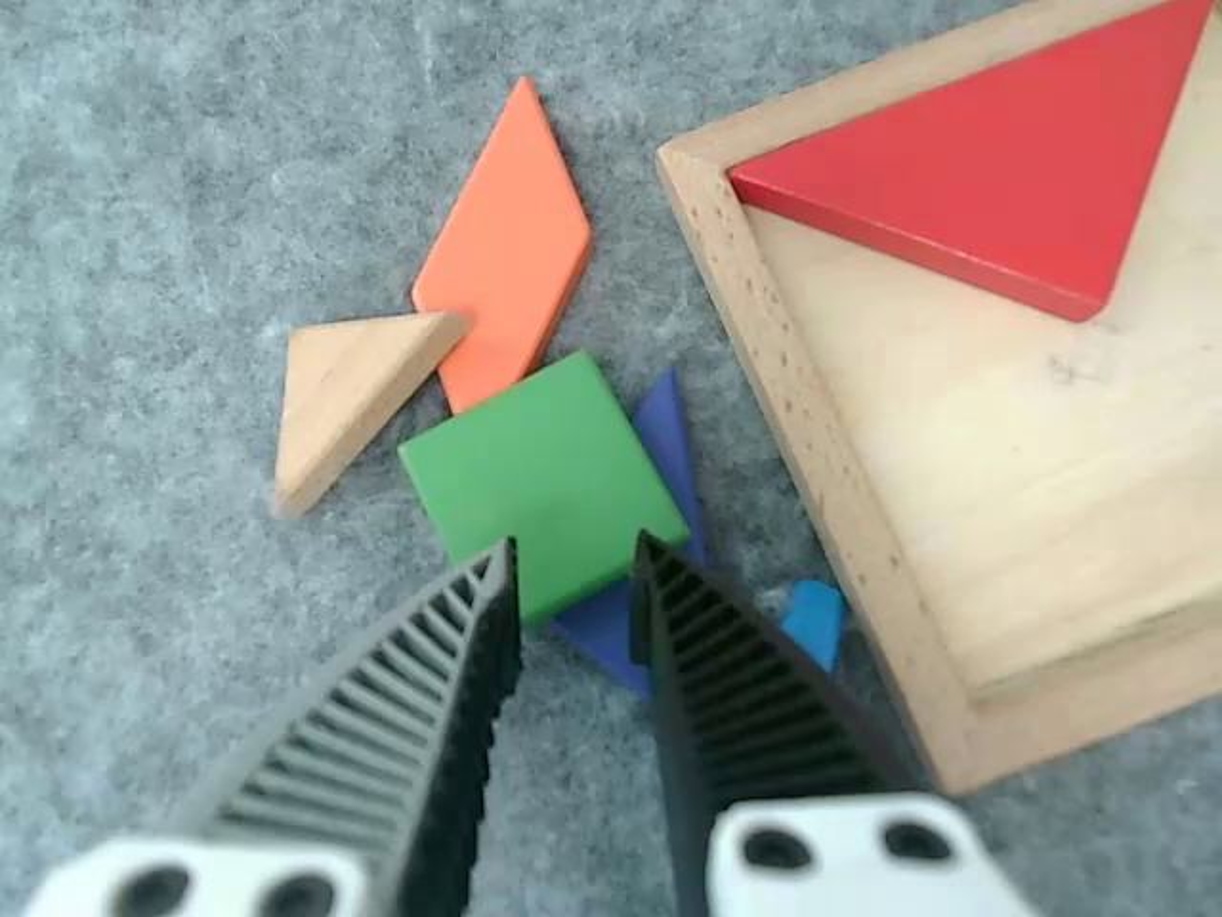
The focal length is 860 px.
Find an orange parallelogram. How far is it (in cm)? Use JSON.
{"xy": [506, 245], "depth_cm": 15.7}
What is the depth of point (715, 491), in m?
0.153
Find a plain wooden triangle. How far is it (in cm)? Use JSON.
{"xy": [344, 394], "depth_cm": 15.3}
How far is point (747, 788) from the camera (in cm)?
8.8
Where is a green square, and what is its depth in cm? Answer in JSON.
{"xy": [539, 478], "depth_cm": 13.7}
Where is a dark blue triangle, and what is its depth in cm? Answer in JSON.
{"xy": [663, 449], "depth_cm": 14.7}
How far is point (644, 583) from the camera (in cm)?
12.4
